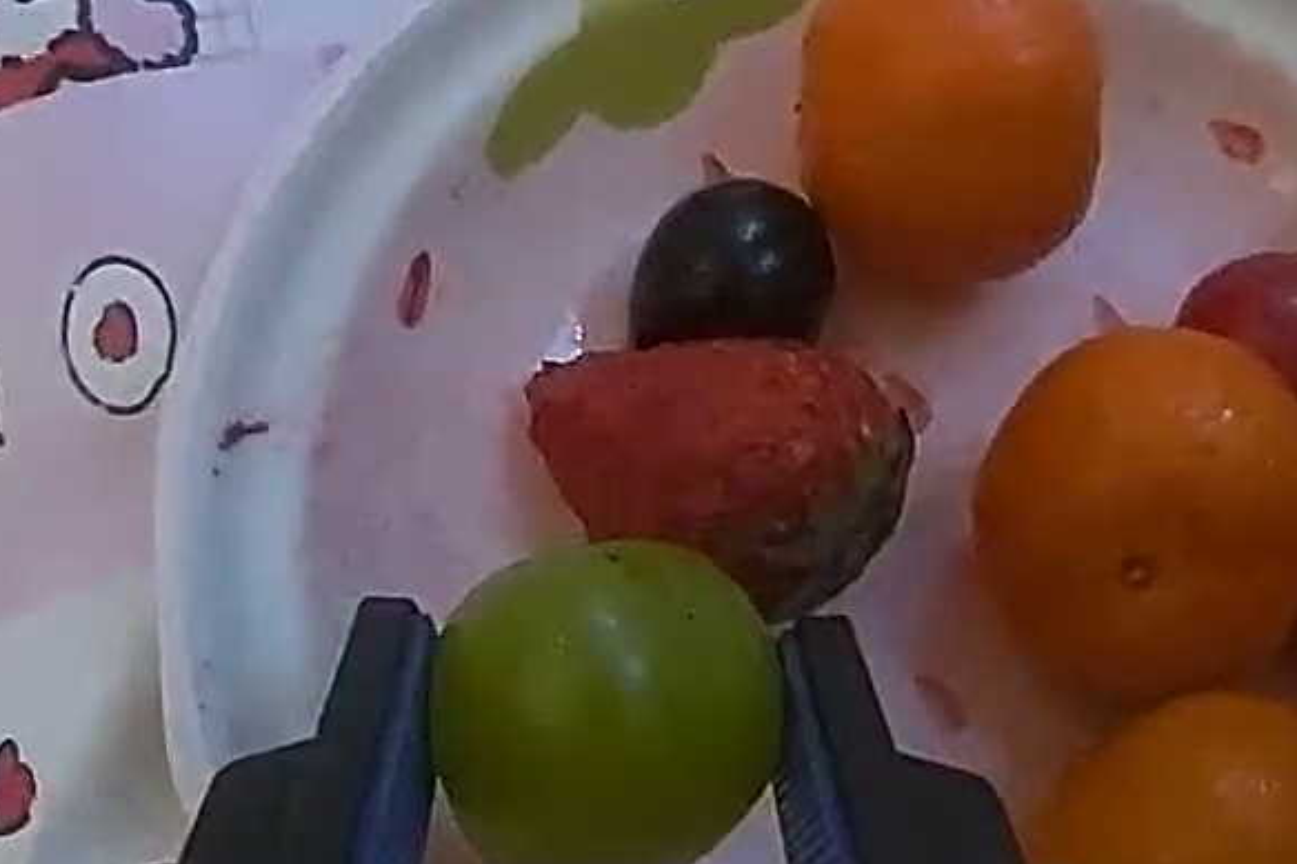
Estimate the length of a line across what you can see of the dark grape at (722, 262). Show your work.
Physical size ≈ 2.4 cm
Edges: (635, 266), (833, 258)
Apparent size = sqrt((833 - 635)^2 + (266 - 258)^2) = 198 px
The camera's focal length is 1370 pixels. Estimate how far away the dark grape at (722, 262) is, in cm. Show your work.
Distance = focal length * physical size / apparent size = 1370 * 2.4 / 198 = 16.6 cm
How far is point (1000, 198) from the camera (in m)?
0.159
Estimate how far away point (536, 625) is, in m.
0.110
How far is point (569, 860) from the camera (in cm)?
10.8
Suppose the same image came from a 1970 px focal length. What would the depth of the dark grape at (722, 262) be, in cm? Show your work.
Distance = focal length * physical size / apparent size = 1970 * 2.4 / 198 = 23.9 cm
